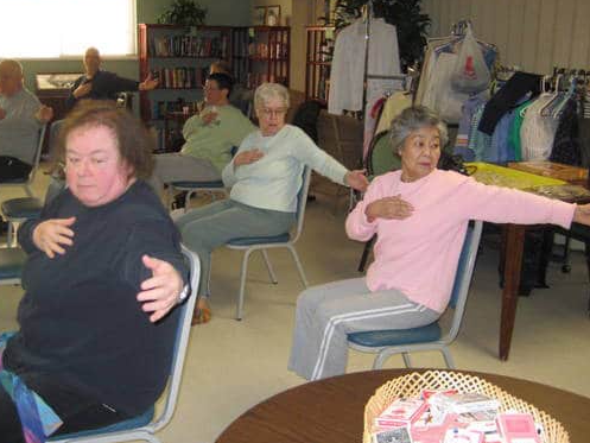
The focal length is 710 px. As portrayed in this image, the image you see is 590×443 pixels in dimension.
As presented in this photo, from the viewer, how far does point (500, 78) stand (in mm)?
4876

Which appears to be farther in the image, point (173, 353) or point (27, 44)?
point (27, 44)

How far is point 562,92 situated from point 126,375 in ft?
11.1

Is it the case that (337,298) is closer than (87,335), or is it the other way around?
(87,335)

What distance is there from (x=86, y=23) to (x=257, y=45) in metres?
2.10

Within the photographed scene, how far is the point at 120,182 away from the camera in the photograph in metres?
1.78

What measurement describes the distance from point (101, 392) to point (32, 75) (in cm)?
738

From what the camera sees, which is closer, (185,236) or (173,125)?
(185,236)

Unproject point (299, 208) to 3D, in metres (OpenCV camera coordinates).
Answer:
(0.02, -0.07, 3.56)

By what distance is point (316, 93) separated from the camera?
7825 mm

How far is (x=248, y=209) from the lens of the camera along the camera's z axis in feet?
11.6

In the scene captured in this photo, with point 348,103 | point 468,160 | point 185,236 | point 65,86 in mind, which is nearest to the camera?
point 185,236

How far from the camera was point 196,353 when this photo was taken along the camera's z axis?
3.22m

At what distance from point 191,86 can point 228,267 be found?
4890 mm

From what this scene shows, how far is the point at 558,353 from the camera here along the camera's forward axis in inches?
131

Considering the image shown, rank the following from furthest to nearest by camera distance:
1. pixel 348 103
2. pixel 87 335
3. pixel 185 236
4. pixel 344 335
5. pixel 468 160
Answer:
pixel 348 103 → pixel 468 160 → pixel 185 236 → pixel 344 335 → pixel 87 335

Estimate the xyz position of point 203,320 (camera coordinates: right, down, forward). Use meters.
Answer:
(-0.46, 0.49, 3.57)

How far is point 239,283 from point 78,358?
2513 millimetres

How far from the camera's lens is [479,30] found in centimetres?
575

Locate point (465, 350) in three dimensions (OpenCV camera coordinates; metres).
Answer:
(0.79, 0.60, 3.32)

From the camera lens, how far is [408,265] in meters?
2.36

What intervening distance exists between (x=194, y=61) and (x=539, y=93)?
5.40m

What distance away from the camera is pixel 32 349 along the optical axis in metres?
1.73
